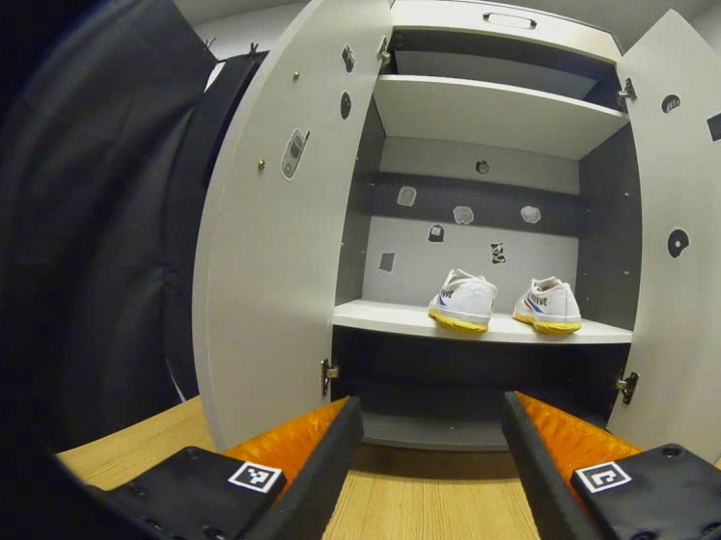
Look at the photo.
The additional distance from the camera to the cabinet shelf @ column 396, row 319, beyond the spot at pixel column 679, row 271, is 0.217 metres.
In camera coordinates, the spot at pixel column 267, row 213 has a depth of 0.235 metres.
The z-distance from the camera to the spot at pixel column 601, row 189 is 0.471 metres.
The estimated depth of the spot at pixel column 410, row 243 from the camera is 0.693 metres.
